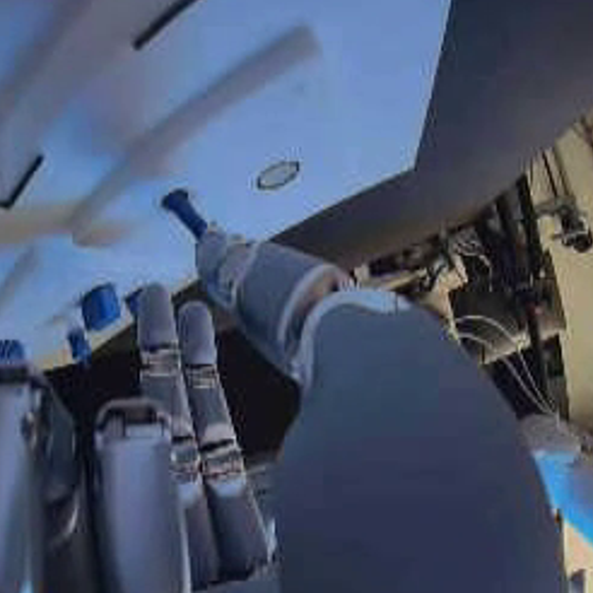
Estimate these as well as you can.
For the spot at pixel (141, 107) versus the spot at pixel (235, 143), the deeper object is the spot at pixel (235, 143).
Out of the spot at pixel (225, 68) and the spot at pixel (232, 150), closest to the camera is the spot at pixel (225, 68).
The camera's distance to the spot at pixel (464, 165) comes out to 27.2 centimetres.
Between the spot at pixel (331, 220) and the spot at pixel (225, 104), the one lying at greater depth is the spot at pixel (331, 220).
